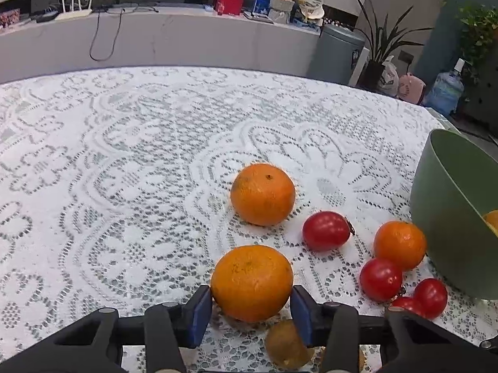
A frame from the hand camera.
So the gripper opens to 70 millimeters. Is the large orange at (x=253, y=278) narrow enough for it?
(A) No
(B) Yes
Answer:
B
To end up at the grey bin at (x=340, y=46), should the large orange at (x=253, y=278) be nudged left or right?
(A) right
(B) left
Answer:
A
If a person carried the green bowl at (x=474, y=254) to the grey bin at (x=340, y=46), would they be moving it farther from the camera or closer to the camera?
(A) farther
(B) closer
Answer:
A
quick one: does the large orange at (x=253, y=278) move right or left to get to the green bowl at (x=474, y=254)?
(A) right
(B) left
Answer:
A
